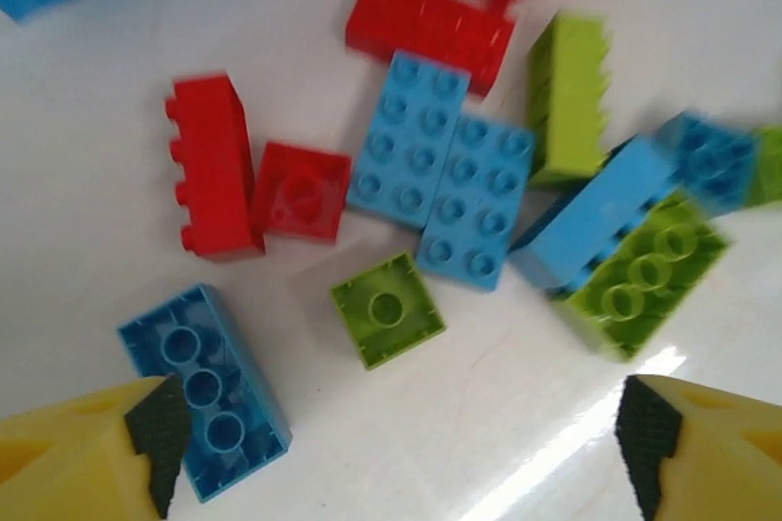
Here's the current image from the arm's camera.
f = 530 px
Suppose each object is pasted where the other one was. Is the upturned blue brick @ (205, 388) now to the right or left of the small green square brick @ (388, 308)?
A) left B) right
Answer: B
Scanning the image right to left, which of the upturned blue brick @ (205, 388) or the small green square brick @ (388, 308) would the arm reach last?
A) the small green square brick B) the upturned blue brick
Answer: B
